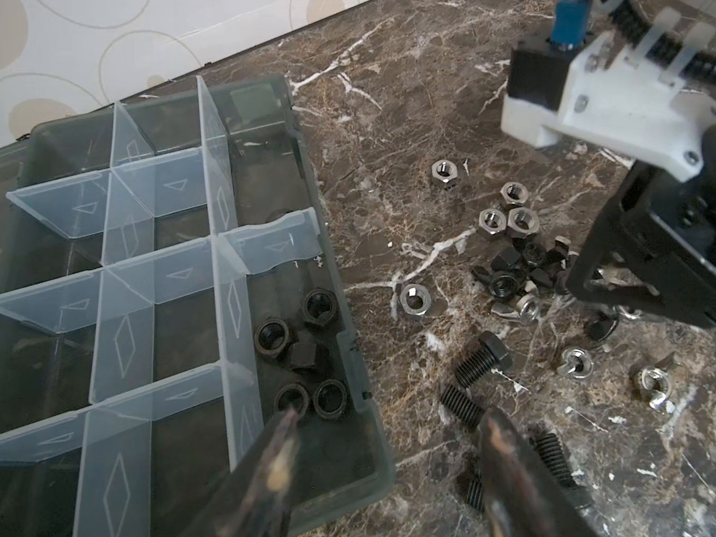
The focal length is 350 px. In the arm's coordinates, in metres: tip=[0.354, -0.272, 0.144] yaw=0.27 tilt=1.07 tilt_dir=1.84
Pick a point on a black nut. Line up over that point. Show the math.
Black nut: pixel (320, 308)
Going straight down, the gripper lands at: (389, 454)
Gap right in the picture ≈ -0.047 m
Gap up in the picture ≈ 0.082 m
Picture right, in the arm's axes = (cos(yaw), sin(yaw)) = (cos(0.27), sin(0.27)) = (0.964, 0.267)
Picture up, in the arm's axes = (-sin(yaw), cos(yaw)) = (-0.267, 0.964)
Move = gap right × picture right + gap up × picture up = -0.047 × (0.964, 0.267) + 0.082 × (-0.267, 0.964) = (-0.067, 0.066) m
New position = tip + move = (0.354, -0.272) + (-0.067, 0.066) = (0.287, -0.206) m
Distance to move = √((-0.067)² + 0.066²) = 0.094 m
Lined up before the move (within 0.02 m)? 0.094 ≥ 0.02, so no
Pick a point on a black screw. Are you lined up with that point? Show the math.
Black screw: pixel (492, 356)
Going straight down, the gripper lands at: (389, 454)
Gap right in the picture ≈ 0.064 m
Gap up in the picture ≈ 0.051 m
Picture right, in the arm's axes = (cos(yaw), sin(yaw)) = (cos(0.27), sin(0.27)) = (0.964, 0.267)
Picture up, in the arm's axes = (-sin(yaw), cos(yaw)) = (-0.267, 0.964)
Move = gap right × picture right + gap up × picture up = 0.064 × (0.964, 0.267) + 0.051 × (-0.267, 0.964) = (0.048, 0.066) m
New position = tip + move = (0.354, -0.272) + (0.048, 0.066) = (0.402, -0.206) m
Distance to move = √(0.048² + 0.066²) = 0.082 m
Lined up (within 0.02 m)? 0.082 ≥ 0.02, so no
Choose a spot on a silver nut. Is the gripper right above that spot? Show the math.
Silver nut: pixel (524, 220)
Going straight down, the gripper lands at: (389, 454)
Gap right in the picture ≈ 0.109 m
Gap up in the picture ≈ 0.154 m
Picture right, in the arm's axes = (cos(yaw), sin(yaw)) = (cos(0.27), sin(0.27)) = (0.964, 0.267)
Picture up, in the arm's axes = (-sin(yaw), cos(yaw)) = (-0.267, 0.964)
Move = gap right × picture right + gap up × picture up = 0.109 × (0.964, 0.267) + 0.154 × (-0.267, 0.964) = (0.064, 0.178) m
New position = tip + move = (0.354, -0.272) + (0.064, 0.178) = (0.418, -0.094) m
Distance to move = √(0.064² + 0.178²) = 0.189 m
Lined up (within 0.02 m)? 0.189 ≥ 0.02, so no
